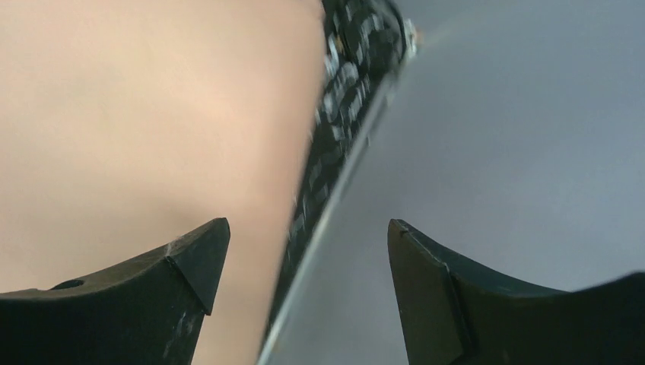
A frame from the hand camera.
I'd like to know the distance between the spot at pixel (453,20) and the spot at pixel (352,195).
(A) 345 millimeters
(B) 172 millimeters
(C) 86 millimeters
Answer: A
How far are the spot at pixel (468,185) and the spot at pixel (618,128) from each other?
(A) 144 millimeters
(B) 303 millimeters
(C) 69 millimeters
(D) 637 millimeters
Answer: A
Camera-to-spot at pixel (468,185) range?
(A) 236 millimeters
(B) 391 millimeters
Answer: B
how far away is the spot at pixel (453,20) from the camera in this shot
(A) 157 millimeters
(B) 1052 millimeters
(C) 558 millimeters
(D) 296 millimeters
Answer: C
Estimate how far from the lens the spot at pixel (367,248) is.
(A) 4160 millimeters
(B) 486 millimeters
(C) 2034 millimeters
(D) 995 millimeters
Answer: B
Can you estimate how far the spot at pixel (367,248) is from the spot at pixel (544,124)?
(A) 270 millimeters
(B) 179 millimeters
Answer: A
Which is the far one, the spot at pixel (379,210) or the spot at pixel (544,124)?
(A) the spot at pixel (379,210)
(B) the spot at pixel (544,124)
Answer: A
Tell me the distance from the camera to the spot at pixel (352,195).
(A) 2793 millimeters
(B) 1636 millimeters
(C) 958 millimeters
(D) 561 millimeters
Answer: D
